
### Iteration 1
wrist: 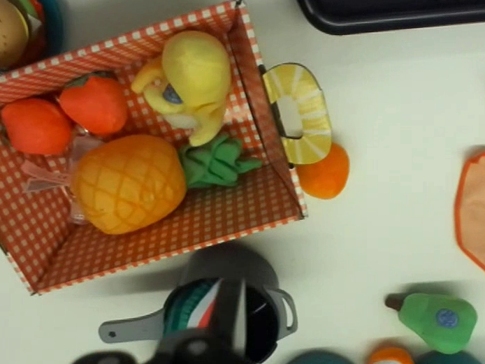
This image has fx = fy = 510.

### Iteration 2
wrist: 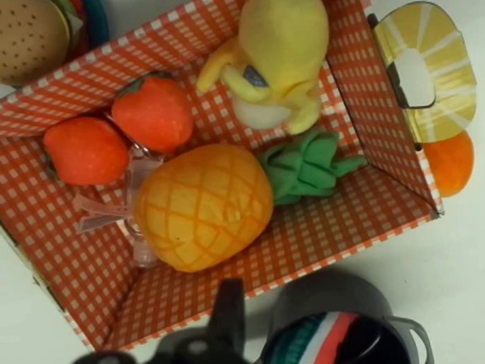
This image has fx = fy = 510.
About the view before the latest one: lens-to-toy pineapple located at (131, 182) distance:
42.1 cm
